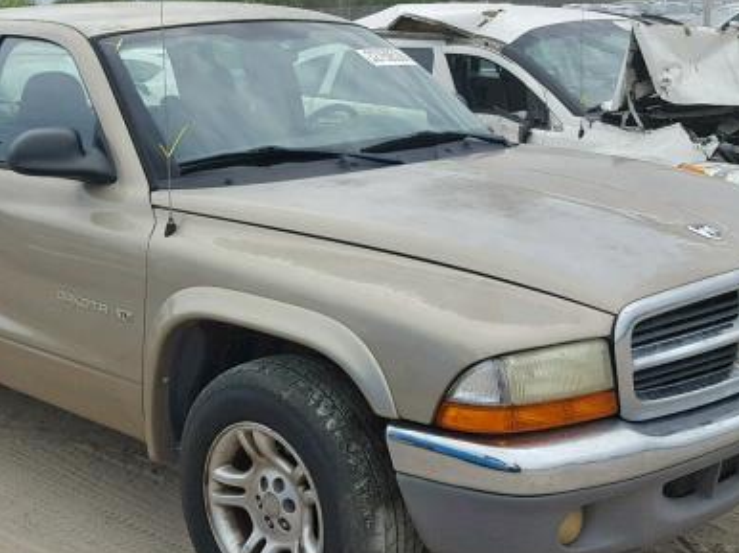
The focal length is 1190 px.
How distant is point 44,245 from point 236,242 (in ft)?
2.87

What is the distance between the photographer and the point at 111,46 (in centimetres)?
408

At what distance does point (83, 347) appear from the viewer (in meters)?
3.94

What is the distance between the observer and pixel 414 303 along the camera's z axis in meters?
3.04

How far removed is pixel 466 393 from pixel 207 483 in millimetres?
999

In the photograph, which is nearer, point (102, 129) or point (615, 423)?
point (615, 423)

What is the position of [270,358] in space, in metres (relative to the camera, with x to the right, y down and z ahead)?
(-0.28, 0.23, 3.41)

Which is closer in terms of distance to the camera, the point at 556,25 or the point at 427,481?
the point at 427,481

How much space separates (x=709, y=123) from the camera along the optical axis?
778 centimetres

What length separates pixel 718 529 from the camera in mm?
4212

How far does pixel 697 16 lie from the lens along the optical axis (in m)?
25.7

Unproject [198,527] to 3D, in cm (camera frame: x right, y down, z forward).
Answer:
(-52, 75, 361)

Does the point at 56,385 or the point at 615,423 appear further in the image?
the point at 56,385

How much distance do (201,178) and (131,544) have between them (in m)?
1.31

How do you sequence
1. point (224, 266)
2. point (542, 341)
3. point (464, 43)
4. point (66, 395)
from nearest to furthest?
point (542, 341) < point (224, 266) < point (66, 395) < point (464, 43)

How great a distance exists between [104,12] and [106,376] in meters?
1.49

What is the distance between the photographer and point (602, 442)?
9.68ft

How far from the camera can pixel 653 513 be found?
310cm

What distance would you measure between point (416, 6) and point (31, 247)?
4.71 meters

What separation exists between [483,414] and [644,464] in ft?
1.36

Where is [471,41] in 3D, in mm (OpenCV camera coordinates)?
(668, -1536, 7779)

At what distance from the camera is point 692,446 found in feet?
10.1

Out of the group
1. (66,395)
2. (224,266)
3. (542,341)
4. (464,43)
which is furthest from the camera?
(464,43)
